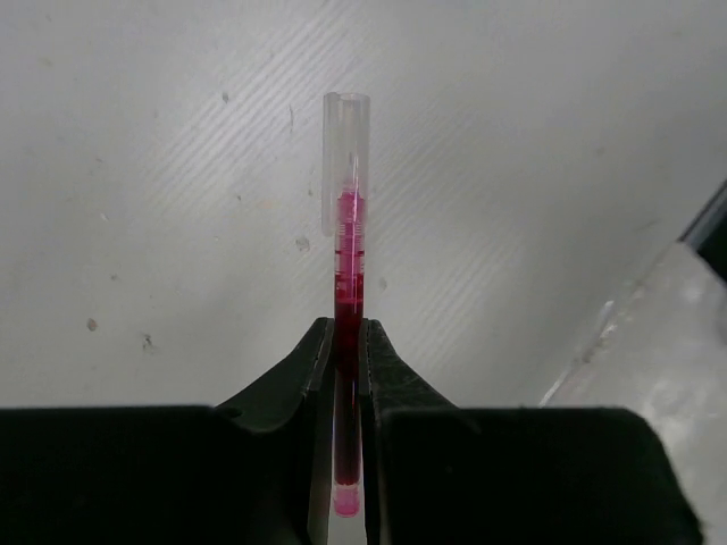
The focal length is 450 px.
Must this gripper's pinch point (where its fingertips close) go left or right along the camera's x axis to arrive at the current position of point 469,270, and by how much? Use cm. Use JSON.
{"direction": "right", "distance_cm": 6.0}

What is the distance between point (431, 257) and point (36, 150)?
0.194 metres

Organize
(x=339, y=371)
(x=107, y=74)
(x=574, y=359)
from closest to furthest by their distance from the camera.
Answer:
(x=339, y=371)
(x=107, y=74)
(x=574, y=359)

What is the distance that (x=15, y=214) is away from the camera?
20.2 centimetres

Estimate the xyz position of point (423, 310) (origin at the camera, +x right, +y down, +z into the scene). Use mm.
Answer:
(29, 16, 231)

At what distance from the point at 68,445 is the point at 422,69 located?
0.237 metres

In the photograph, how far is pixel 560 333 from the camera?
0.243 metres

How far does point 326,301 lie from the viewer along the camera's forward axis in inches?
8.79

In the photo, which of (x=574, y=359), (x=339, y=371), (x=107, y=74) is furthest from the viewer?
(x=574, y=359)

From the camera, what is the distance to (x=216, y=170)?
0.706 ft

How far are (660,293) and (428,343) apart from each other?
13.8cm

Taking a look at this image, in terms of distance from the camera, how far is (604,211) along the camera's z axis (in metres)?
0.246

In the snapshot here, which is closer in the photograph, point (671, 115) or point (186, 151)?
point (186, 151)

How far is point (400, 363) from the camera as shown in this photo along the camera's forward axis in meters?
0.102

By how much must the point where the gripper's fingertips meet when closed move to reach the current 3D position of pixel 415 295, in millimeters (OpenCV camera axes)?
(31, -7, 80)

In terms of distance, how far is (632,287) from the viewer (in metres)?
0.248

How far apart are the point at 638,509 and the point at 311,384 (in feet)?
0.219

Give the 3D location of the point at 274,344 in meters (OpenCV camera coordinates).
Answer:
(-0.046, 0.032, 0.220)

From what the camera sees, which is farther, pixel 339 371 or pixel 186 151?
pixel 186 151

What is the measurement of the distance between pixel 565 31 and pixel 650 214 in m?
0.112

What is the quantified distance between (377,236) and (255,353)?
84mm

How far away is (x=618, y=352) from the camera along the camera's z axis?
9.60 inches

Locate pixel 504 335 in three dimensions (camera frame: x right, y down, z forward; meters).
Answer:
(0.074, 0.030, 0.238)

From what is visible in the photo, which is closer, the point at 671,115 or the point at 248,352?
the point at 248,352

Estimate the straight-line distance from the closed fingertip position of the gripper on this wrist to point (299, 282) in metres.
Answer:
0.078

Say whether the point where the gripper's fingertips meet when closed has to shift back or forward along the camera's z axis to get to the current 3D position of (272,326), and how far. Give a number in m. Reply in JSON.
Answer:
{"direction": "forward", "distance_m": 0.070}

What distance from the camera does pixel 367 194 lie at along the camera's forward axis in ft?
0.733
